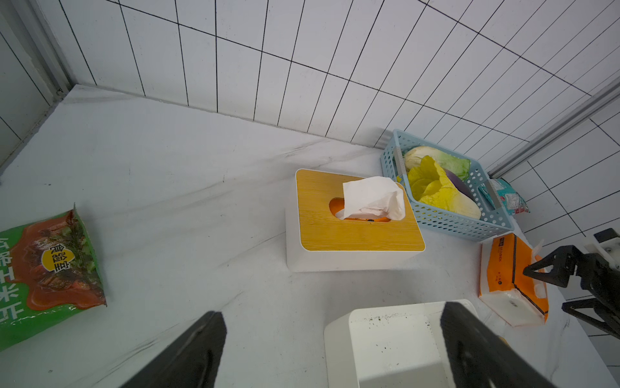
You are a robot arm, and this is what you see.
the spot at pixel (492, 310) or the spot at pixel (308, 194) nearer to camera

The spot at pixel (308, 194).

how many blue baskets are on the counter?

there's one blue basket.

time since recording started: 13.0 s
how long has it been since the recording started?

13.0 seconds

Quick one: depth of the spot at pixel (196, 334)? No need to be exact. Write numbers in words.

Seventy-nine millimetres.

What is the depth value of the tissue box at (342, 236)? No need to be exact. Write numbers in words.

Three hundred five millimetres.

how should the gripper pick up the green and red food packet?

grip it gently by an edge so the soft packaging doesn't tear or crush what's inside.

Let me check the distance from the tissue box at (342, 236) to the spot at pixel (193, 155). No need to be exact. Write numbers in words.

Three hundred three millimetres.

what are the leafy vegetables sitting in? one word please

basket

